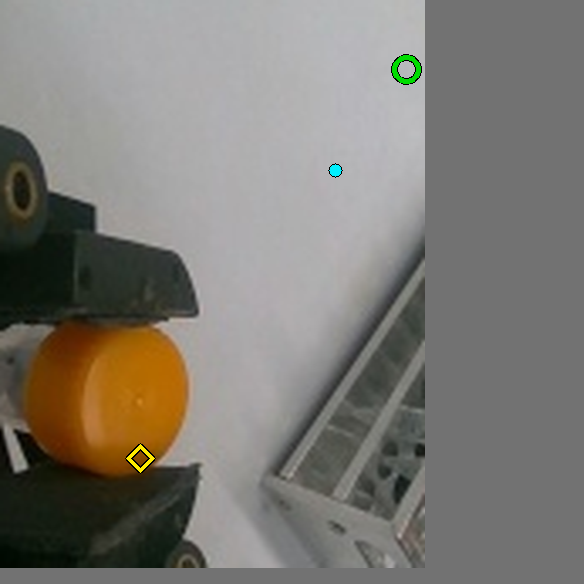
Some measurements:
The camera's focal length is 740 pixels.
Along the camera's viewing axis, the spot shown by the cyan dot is 36cm out.
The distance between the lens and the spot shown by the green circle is 40cm.
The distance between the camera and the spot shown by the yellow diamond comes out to 10cm.
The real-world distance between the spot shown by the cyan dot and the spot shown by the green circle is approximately 8cm.
